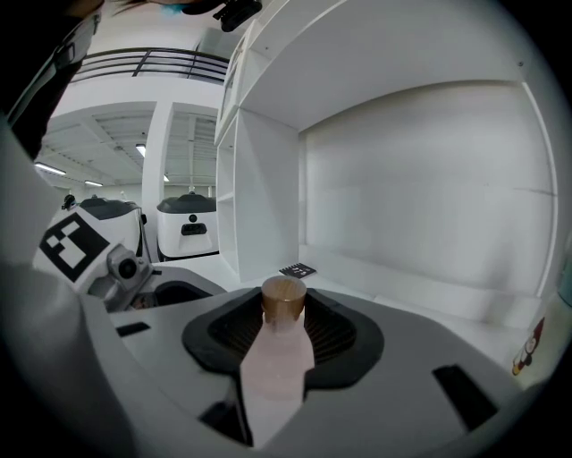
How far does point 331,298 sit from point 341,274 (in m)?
0.33

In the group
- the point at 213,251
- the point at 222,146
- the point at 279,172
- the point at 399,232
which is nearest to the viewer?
the point at 399,232

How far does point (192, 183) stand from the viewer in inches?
168.61

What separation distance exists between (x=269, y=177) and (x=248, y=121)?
7.12 inches

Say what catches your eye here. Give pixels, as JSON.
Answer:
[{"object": "small container", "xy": [278, 362]}]

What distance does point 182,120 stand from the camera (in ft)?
5.07

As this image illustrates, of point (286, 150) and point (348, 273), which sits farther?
point (286, 150)

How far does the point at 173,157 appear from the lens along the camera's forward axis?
106.35 inches

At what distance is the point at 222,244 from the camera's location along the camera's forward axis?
0.57 metres

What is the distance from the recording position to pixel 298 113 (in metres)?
0.34

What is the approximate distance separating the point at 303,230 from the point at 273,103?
433mm

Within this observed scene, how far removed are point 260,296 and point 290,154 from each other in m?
0.45

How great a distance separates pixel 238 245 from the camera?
0.35 metres

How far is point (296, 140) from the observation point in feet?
1.43

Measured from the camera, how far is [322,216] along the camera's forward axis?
44.8 centimetres

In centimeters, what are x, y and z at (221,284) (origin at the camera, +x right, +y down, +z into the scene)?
(-18.6, 17.2, 35.0)

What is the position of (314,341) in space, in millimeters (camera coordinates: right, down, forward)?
(21, 86, 81)

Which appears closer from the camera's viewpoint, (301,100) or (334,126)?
(301,100)
